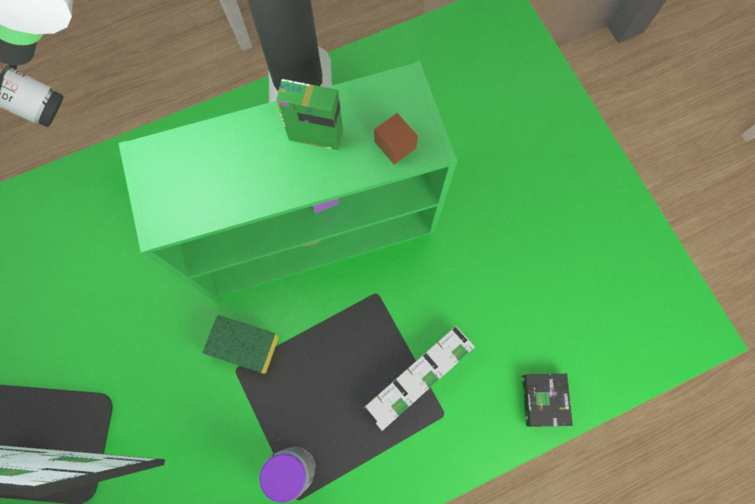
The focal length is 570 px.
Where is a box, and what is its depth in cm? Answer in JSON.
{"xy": [418, 378], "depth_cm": 90.8}
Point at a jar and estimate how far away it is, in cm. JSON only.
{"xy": [287, 474], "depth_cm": 79.2}
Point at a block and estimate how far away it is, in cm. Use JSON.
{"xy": [395, 138], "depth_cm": 69.2}
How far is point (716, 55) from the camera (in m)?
2.13
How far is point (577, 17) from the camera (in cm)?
199.2
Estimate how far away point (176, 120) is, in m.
1.07
